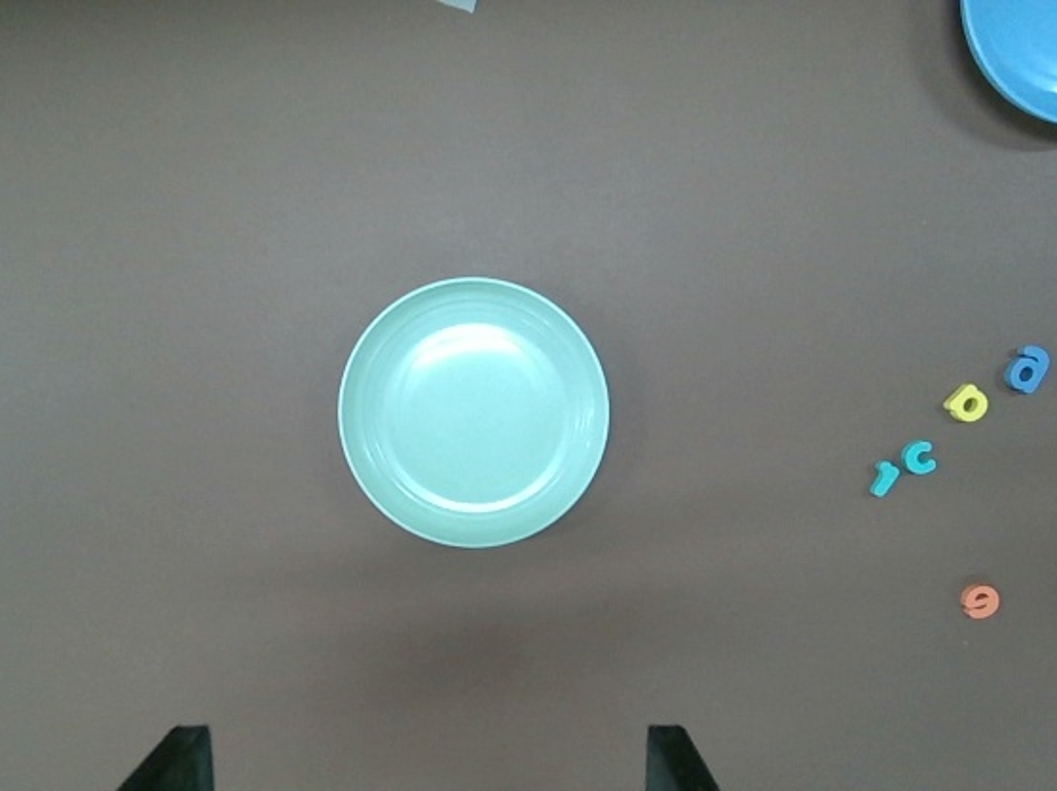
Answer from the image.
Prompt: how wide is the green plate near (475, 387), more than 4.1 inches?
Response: Yes.

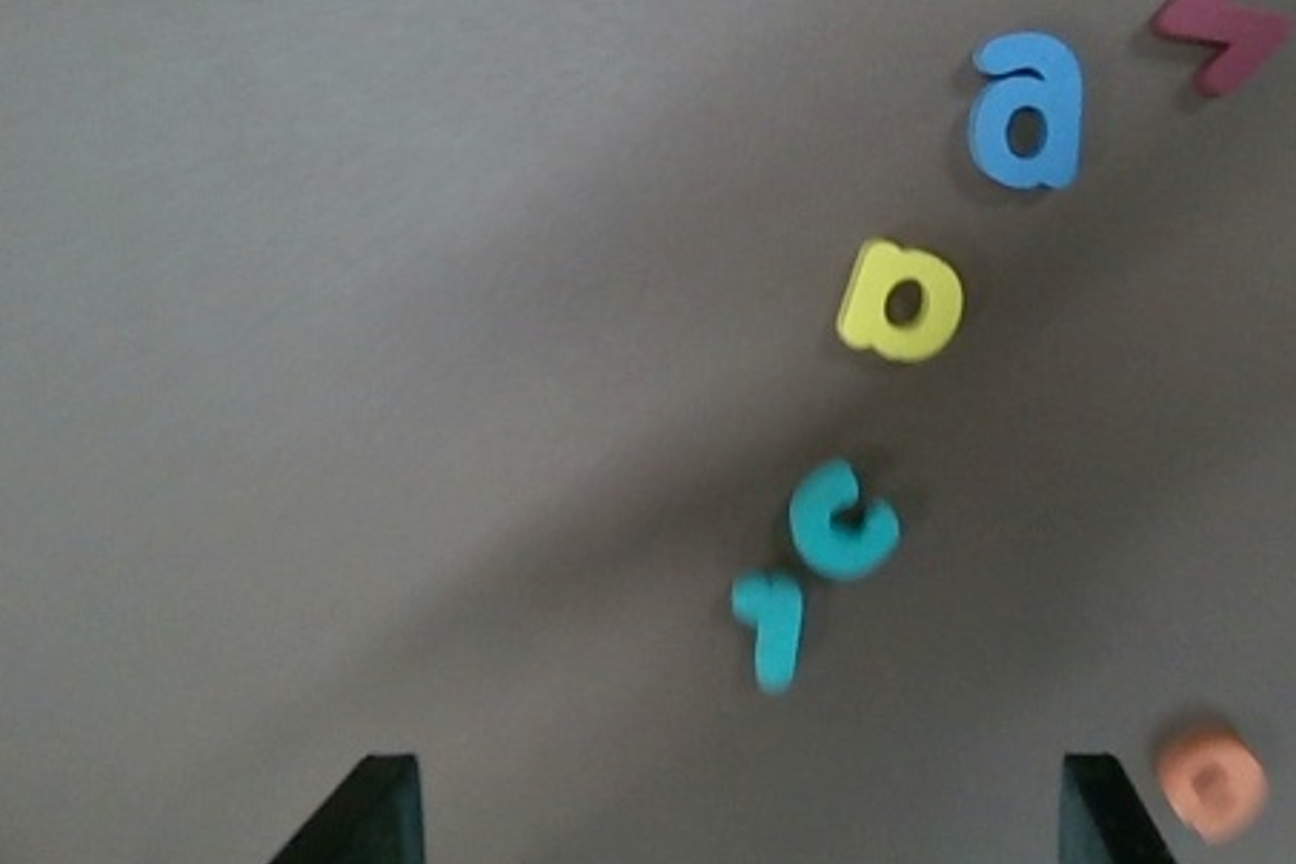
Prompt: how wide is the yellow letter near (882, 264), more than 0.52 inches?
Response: Yes.

